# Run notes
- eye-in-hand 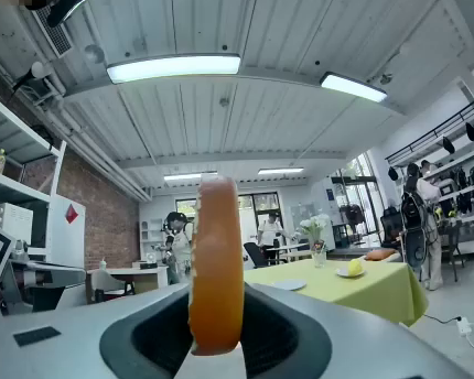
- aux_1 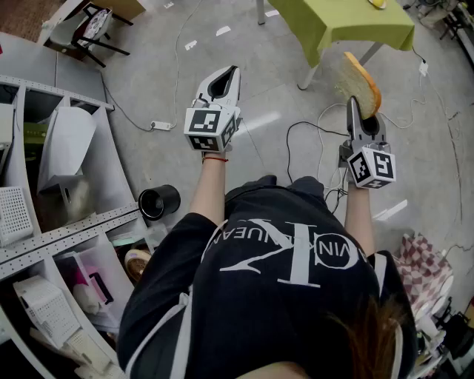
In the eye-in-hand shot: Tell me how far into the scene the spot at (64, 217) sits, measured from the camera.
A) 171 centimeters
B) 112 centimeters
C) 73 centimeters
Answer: B)
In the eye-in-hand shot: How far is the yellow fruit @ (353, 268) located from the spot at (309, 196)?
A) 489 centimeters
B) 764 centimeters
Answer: A)
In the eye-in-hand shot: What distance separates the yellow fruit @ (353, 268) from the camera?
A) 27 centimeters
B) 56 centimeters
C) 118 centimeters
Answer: B)
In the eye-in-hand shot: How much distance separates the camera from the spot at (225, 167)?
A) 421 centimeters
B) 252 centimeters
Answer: A)
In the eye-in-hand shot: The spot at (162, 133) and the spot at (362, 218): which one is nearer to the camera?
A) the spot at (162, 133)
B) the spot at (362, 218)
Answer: A)
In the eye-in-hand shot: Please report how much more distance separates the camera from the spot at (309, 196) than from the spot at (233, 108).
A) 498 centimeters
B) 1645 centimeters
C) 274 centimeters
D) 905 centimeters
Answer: C)
